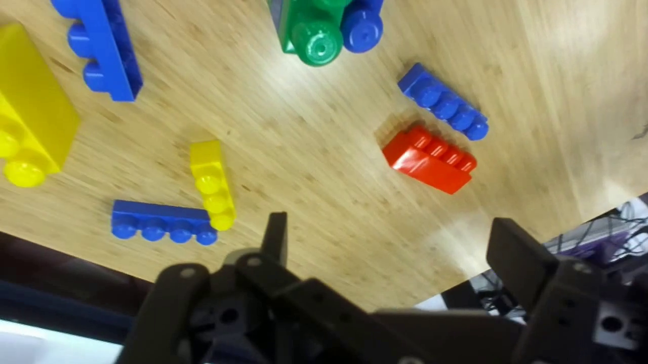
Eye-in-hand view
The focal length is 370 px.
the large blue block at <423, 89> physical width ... 3.2 cm
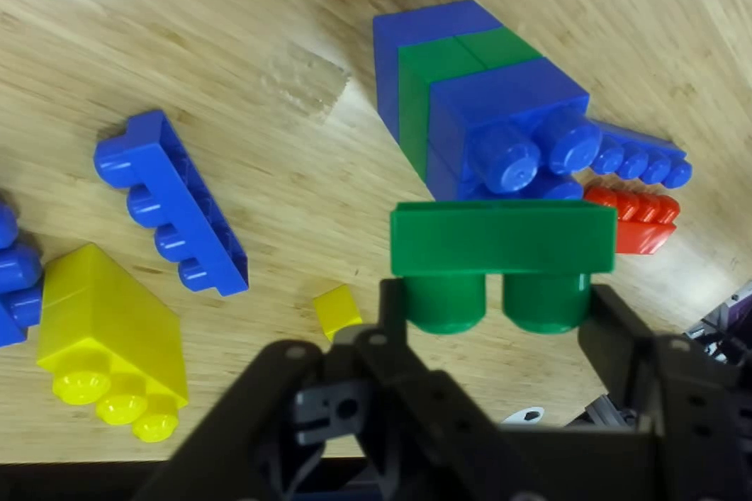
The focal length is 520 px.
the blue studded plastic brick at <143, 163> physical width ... 4.0 cm
